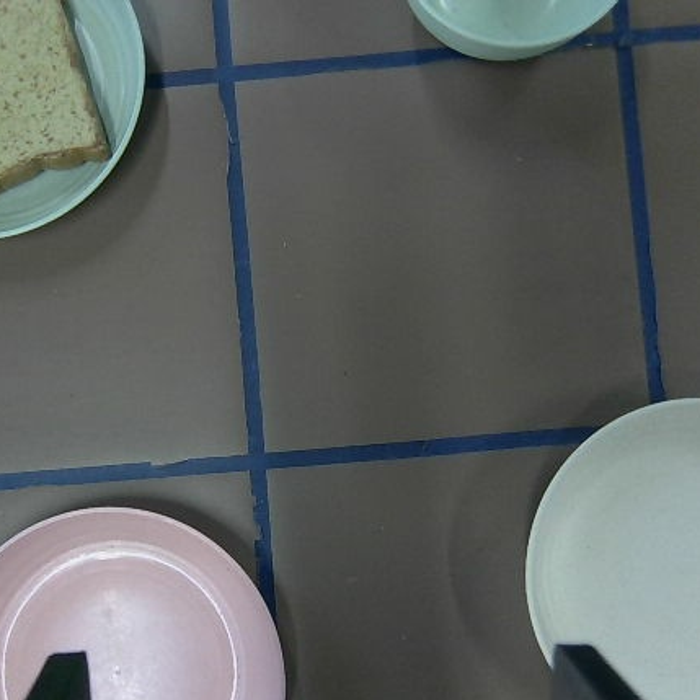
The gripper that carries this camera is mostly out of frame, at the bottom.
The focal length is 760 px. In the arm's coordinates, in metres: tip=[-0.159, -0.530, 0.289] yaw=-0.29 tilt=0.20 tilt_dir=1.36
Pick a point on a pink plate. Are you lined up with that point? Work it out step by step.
Pink plate: at (111, 645)
Where the gripper would land: (291, 533)
Offset right in the picture ≈ -0.111 m
Offset up in the picture ≈ -0.066 m
Picture right, in the arm's axes = (cos(yaw), sin(yaw)) = (cos(-0.29), sin(-0.29)) = (0.958, -0.286)
Picture up, in the arm's axes = (-sin(yaw), cos(yaw)) = (0.286, 0.958)
Move = offset right × picture right + offset up × picture up = -0.111 × (0.958, -0.286) + (-0.066) × (0.286, 0.958) = (-0.125, -0.031) m
New position = tip + move = (-0.159, -0.530) + (-0.125, -0.031) = (-0.284, -0.561) m
Distance to move = √((-0.125)² + (-0.031)²) = 0.129 m
Lined up (within 0.02 m)? 0.129 ≥ 0.02, so no
